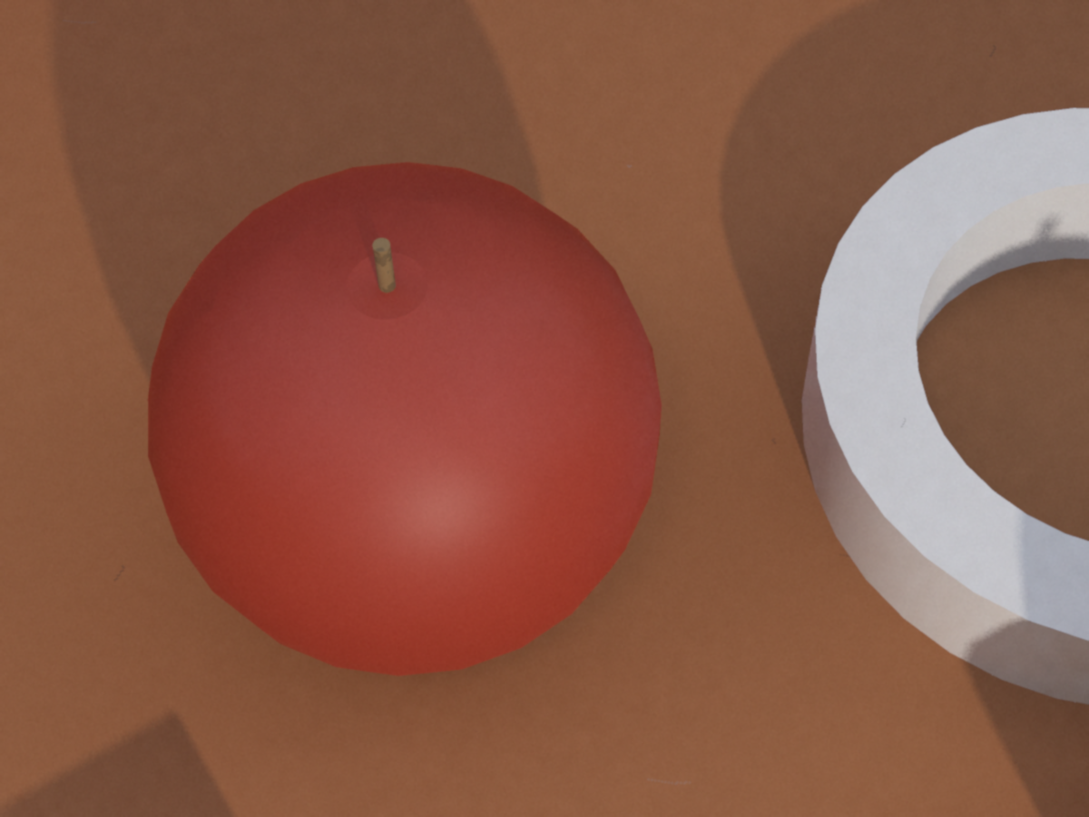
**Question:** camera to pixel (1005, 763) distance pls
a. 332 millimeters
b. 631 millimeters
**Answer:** a. 332 millimeters

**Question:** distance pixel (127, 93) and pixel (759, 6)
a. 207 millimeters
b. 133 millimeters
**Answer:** b. 133 millimeters

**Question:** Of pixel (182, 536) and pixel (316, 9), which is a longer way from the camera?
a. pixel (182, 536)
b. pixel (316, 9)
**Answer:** b. pixel (316, 9)

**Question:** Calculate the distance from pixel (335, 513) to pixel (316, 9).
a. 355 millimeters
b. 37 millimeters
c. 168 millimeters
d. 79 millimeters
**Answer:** c. 168 millimeters

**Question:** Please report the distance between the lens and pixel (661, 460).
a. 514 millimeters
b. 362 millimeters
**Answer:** b. 362 millimeters

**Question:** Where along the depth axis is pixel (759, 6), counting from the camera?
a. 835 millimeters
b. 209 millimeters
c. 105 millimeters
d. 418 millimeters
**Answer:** d. 418 millimeters

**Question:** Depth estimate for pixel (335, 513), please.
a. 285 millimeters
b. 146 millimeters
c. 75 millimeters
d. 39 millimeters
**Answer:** a. 285 millimeters

